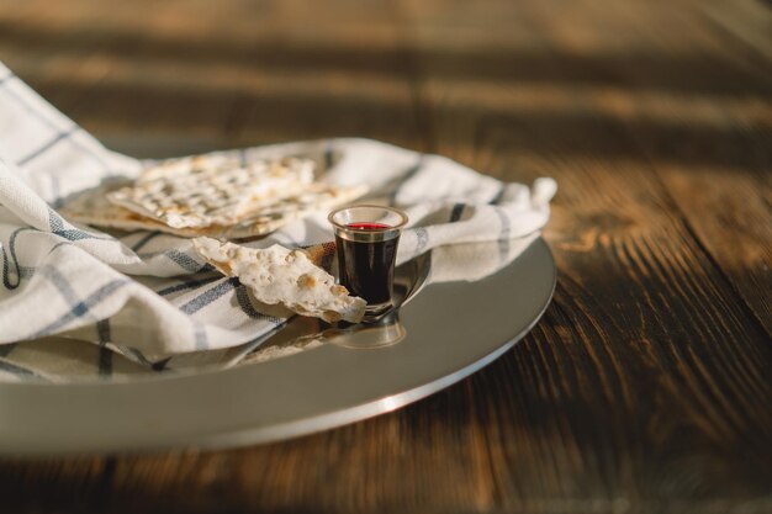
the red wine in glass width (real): 0.8in.
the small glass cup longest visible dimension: 1.6in.
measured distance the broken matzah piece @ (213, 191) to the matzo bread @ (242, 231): 1.7in.
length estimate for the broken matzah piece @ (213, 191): 3.4in.
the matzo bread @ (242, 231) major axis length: 4.7in.
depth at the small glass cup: 19.6in.
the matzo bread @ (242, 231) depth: 21.6in.
